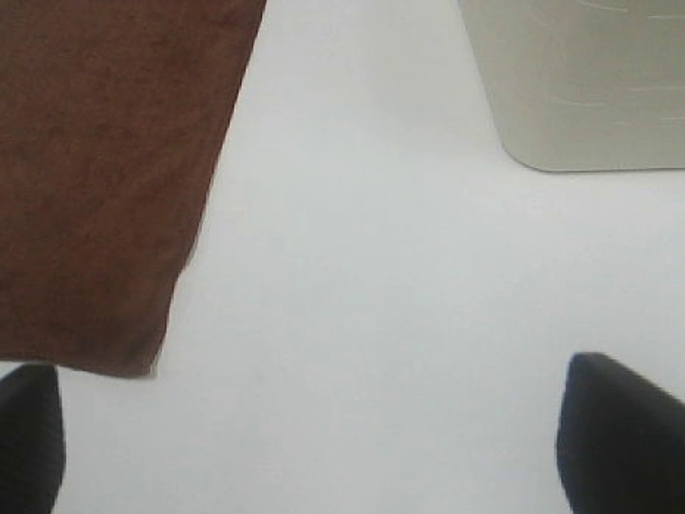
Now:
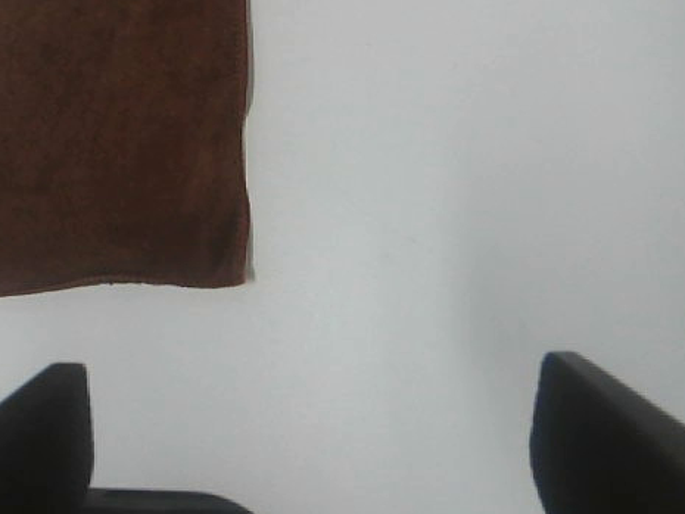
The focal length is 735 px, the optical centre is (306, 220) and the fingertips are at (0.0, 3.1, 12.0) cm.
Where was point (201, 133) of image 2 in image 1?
[146, 273]
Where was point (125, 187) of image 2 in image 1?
[74, 297]
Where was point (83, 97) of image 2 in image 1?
[63, 235]
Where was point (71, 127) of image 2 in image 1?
[46, 251]
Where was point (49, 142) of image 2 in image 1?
[24, 257]
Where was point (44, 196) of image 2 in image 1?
[4, 292]
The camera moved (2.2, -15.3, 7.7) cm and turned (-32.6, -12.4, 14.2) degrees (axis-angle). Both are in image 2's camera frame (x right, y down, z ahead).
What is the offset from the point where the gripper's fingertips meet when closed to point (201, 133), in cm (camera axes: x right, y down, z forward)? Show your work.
Same point in image 1: (146, 273)
Lens distortion: small
Corrected for the turn = (146, 273) rotated by (32.6, 12.4, -14.2) degrees = (264, -148)
Parallax in y = -148 − 133 = -281 px
Pixels from centre = -148 − 220 = -368 px
Depth = (focal length × move down − pixels from centre × move ahead) / parallax = (735 × (-15.3) − (-368) × 7.7) / (-281) = (-11245.5 − (-2833.6)) / (-281) = -8411.9 / (-281) = 29.9 cm
Right of the camera = (x − centre x) × depth / focal length = (201 − 306) × 29.9 / 735 = -4.3 cm
Down from the camera = (y − centre y) × depth / focal length = (133 − 220) × 29.9 / 735 = -3.5 cm
From the fingertips = (right, down, depth) − fingertips = (-4.3, -3.5, 29.9) − (0.0, 3.1, 12.0) = (-4.3, -6.6, 17.9) cm
Would the fingertips close on that exact spot? no
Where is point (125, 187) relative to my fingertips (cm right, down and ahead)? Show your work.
Same point in image 1: (74, 297)
Lens distortion: small
Corrected for the turn = (74, 297) rotated by (32.6, 12.4, -14.2) degrees = (202, -98)
Parallax in y = -98 − 187 = -285 px
Pixels from centre = -98 − 220 = -318 px
Depth = (focal length × move down − pixels from centre × move ahead) / parallax = (735 × (-15.3) − (-318) × 7.7) / (-285) = (-11245.5 − (-2448.6)) / (-285) = -8796.9 / (-285) = 30.9 cm
Right of the camera = (x − centre x) × depth / focal length = (125 − 306) × 30.9 / 735 = -7.6 cm
Down from the camera = (y − centre y) × depth / focal length = (187 − 220) × 30.9 / 735 = -1.4 cm
From the fingertips = (right, down, depth) − fingertips = (-7.6, -1.4, 30.9) − (0.0, 3.1, 12.0) = (-7.6, -4.5, 18.9) cm
Would the fingertips close on that exact spot? no
